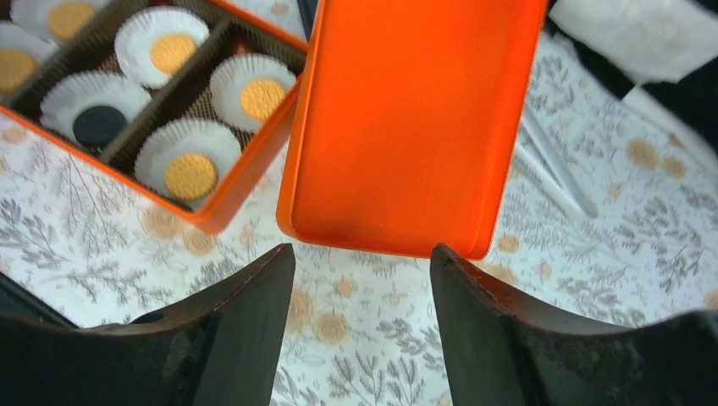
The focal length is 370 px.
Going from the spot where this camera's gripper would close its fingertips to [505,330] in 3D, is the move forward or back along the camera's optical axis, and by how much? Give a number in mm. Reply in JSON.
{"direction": "back", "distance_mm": 79}

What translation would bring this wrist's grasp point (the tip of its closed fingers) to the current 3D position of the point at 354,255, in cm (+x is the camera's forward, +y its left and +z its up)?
(20.6, 0.7, -2.8)

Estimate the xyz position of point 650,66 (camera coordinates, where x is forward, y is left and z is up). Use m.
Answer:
(0.379, -0.301, 0.148)

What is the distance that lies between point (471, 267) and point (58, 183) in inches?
15.82

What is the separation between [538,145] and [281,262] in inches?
14.41

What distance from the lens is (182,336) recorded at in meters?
0.062

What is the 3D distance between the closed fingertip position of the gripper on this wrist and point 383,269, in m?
0.210

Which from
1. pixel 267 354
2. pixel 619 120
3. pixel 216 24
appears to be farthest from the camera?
pixel 619 120

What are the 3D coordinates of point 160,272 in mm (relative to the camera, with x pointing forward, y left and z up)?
(332, 184, -60)

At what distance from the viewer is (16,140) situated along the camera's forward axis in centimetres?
35.5

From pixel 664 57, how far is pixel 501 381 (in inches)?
17.30

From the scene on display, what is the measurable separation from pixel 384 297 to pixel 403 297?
0.018 m

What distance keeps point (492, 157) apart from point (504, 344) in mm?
163

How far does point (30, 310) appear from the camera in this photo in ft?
1.017

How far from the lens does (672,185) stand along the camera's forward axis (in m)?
0.417

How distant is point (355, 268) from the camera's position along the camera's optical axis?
352 mm

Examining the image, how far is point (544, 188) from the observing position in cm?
39.3

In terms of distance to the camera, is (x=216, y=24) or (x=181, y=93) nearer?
(x=181, y=93)

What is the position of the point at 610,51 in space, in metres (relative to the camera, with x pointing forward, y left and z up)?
(0.403, -0.276, 0.174)

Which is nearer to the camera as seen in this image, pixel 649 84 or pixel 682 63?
pixel 682 63

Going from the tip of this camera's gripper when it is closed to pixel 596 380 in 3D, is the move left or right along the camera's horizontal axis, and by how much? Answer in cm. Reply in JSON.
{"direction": "right", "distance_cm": 3.2}

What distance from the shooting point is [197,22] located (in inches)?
15.42

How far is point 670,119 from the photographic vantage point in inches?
16.54

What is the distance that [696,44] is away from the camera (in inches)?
13.27

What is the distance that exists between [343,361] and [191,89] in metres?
0.300

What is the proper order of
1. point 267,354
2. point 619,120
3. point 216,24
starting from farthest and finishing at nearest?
point 619,120 → point 216,24 → point 267,354

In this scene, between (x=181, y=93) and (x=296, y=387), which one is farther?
(x=181, y=93)
